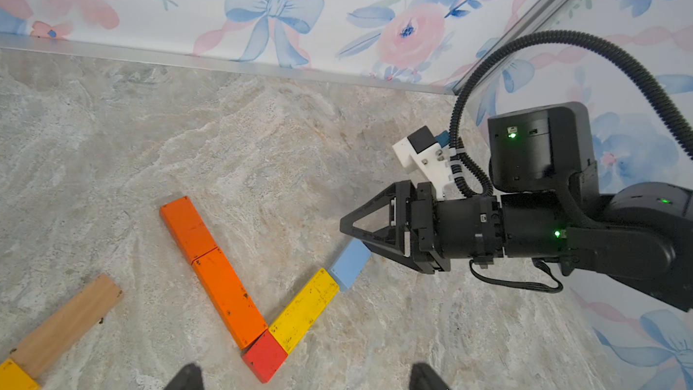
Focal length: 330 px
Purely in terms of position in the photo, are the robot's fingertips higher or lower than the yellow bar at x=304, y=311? In the photo, the robot's fingertips appear lower than the yellow bar at x=304, y=311.
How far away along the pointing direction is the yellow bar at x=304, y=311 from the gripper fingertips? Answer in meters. 0.186 meters ahead.
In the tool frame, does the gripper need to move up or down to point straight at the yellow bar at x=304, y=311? It's down in the gripper's frame.
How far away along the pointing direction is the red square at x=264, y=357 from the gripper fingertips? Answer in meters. 0.142 meters ahead.
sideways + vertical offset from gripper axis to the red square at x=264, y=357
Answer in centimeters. It's 4.1 centimeters left and 17.5 centimeters down.
